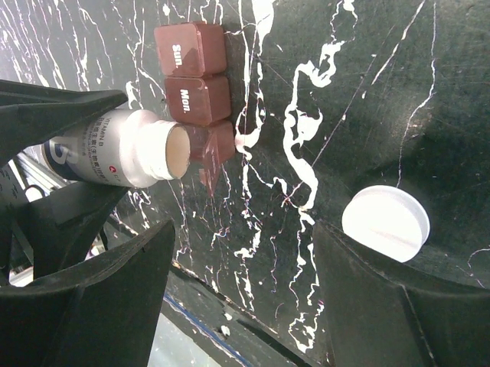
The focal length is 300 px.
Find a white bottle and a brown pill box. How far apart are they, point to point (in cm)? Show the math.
White bottle: pixel (130, 148), depth ≈ 17.3 cm
Brown pill box: pixel (191, 47), depth ≈ 16.5 cm
Gap in the image plane ≈ 6.6 cm
Depth gap = 17.3 - 16.5 = 0.8 cm
Straight-line distance = sqrt(gap in the image plane^2 + depth gap^2) = sqrt(6.6^2 + 0.8^2) = 6.6 cm
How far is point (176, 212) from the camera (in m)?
0.303
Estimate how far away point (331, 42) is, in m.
0.138
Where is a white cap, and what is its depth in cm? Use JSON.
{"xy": [383, 217], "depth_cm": 14.4}
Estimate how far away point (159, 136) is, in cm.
17.4
